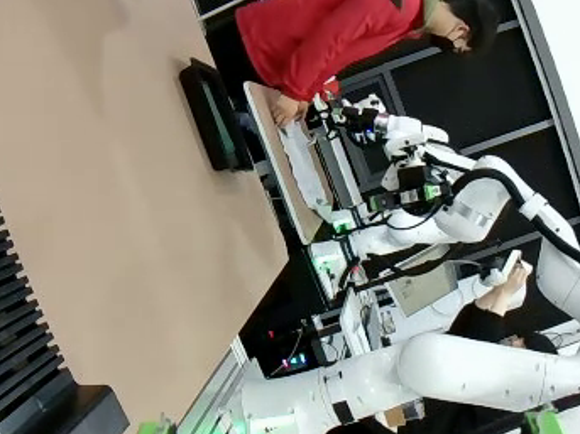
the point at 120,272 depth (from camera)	52.5 centimeters
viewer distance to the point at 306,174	253.2 centimeters
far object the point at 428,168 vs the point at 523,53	the point at 523,53
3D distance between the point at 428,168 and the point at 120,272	74.9 centimeters
